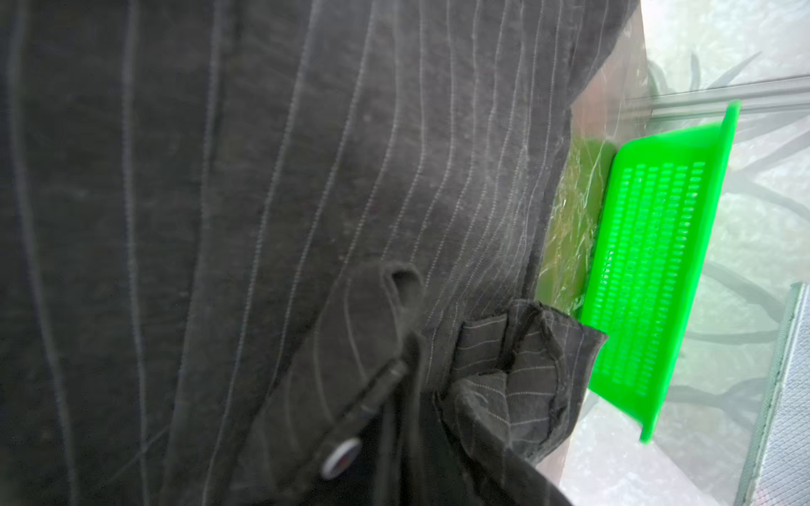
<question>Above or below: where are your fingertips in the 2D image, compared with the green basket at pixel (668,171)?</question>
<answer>below</answer>
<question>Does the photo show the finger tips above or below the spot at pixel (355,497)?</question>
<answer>above</answer>
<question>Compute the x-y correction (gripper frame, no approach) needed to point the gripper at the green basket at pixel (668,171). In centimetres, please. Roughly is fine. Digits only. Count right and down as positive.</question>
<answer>29, -2</answer>
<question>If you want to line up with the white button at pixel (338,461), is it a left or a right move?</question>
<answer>left</answer>
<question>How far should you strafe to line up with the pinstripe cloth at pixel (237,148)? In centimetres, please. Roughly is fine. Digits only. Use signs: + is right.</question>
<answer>-3</answer>
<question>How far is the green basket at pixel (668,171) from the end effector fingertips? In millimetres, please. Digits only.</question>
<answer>387</answer>
